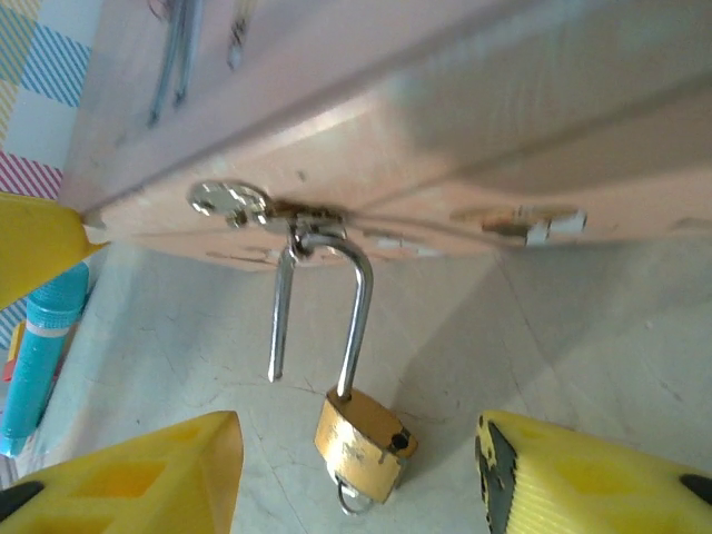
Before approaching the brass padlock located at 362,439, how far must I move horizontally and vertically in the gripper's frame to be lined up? right: 0.2 cm / down: 2.3 cm
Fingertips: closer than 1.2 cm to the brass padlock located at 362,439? no
